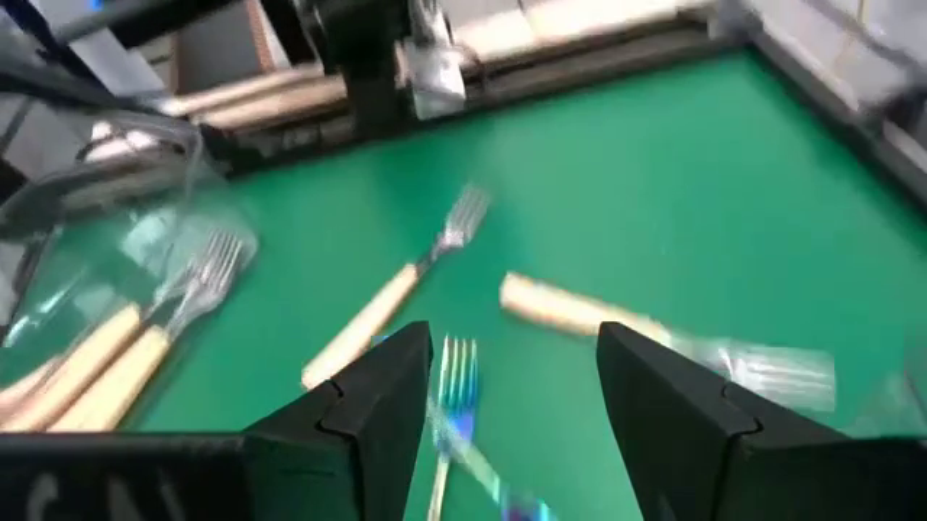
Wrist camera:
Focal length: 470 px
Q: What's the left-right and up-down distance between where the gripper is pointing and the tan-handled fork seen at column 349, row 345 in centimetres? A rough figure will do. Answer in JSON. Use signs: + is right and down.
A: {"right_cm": -9, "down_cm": 12}
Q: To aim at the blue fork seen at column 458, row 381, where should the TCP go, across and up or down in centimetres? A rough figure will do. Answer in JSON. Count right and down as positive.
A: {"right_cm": -1, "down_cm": 13}
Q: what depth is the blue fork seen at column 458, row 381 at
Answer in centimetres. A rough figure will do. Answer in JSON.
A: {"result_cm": 31}
